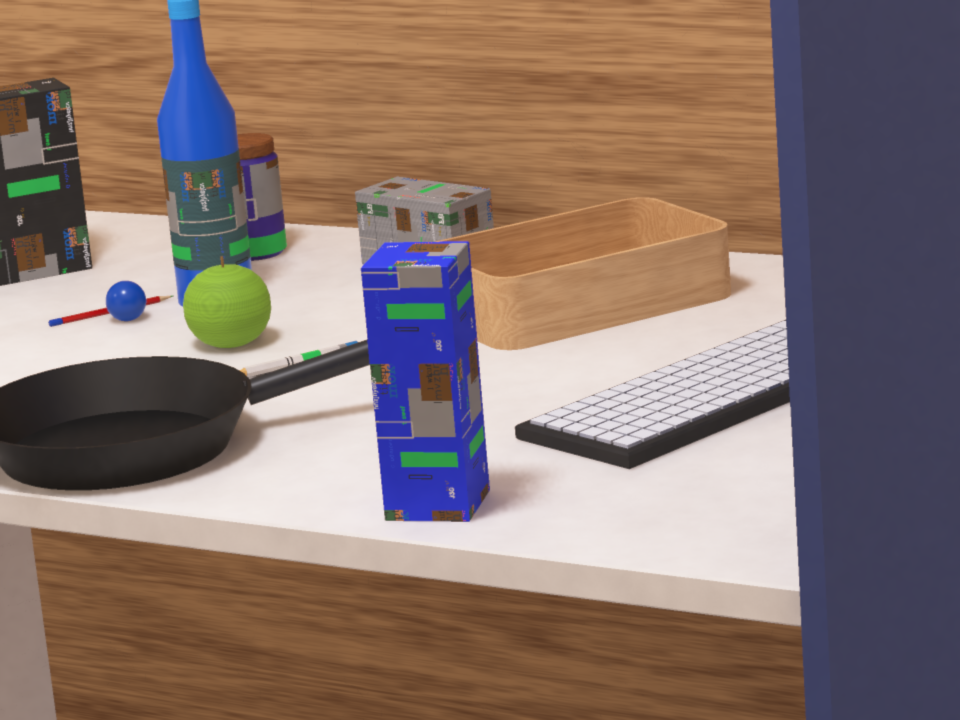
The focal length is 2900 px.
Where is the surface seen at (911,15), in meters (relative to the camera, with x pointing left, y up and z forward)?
(-0.311, 0.248, 2.090)

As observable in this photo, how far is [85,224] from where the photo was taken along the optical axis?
3.007 m

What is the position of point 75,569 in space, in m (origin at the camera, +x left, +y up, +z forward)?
(0.479, -0.248, 3.435)

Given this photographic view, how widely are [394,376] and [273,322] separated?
0.596 m

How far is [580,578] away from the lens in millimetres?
2135

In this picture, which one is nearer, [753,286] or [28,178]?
[753,286]

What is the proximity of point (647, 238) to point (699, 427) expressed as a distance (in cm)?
52.9

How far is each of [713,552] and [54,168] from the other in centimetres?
109.9

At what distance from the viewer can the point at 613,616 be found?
3.090 meters

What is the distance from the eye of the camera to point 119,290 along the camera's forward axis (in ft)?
9.206

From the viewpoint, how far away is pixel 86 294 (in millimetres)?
2930

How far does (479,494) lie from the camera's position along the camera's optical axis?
7.403 ft

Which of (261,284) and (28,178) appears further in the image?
(28,178)

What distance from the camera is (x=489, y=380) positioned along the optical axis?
2.558m

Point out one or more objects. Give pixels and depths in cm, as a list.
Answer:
- box [419, 212]: 288.1 cm

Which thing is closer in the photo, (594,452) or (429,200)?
(594,452)

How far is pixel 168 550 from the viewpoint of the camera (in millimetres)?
3358

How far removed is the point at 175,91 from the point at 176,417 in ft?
1.366
